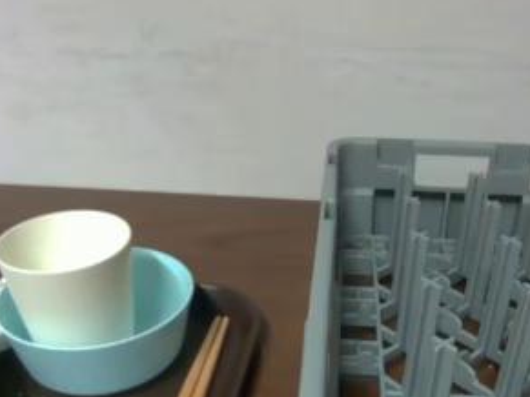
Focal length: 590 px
[request] What width must the gripper clear to close on the white cup located at (62, 252)? Tell me briefly.
[reply] 2.6 inches or so.
[request] depth from camera for the white cup located at (62, 252)
Answer in a sentence.
[reply] It's roughly 14.2 inches from the lens.
[request] Estimate, in the real 3D scene, the distance from the small light-blue cup located at (115, 366) to the white cup located at (62, 252). Tell me briefly.
[reply] roughly 3.2 inches
